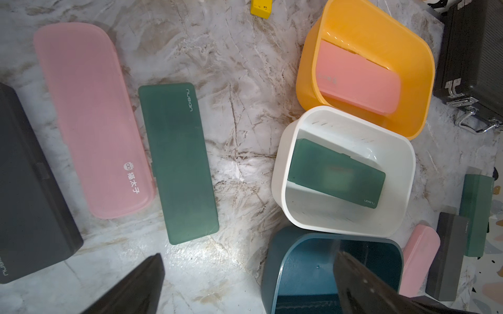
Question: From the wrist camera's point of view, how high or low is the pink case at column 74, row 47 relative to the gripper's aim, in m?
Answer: up: 0.108 meters

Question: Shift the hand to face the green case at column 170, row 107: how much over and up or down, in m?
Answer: left: 0.100 meters and up: 0.046 meters

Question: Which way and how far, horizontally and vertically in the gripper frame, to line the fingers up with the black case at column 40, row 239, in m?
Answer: left: 0.228 meters and down: 0.069 meters

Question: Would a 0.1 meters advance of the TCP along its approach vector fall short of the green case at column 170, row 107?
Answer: yes

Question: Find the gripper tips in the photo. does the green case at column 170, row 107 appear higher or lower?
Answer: higher

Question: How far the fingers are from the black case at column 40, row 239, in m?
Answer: approximately 0.250 meters

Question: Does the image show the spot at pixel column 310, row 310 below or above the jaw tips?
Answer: below

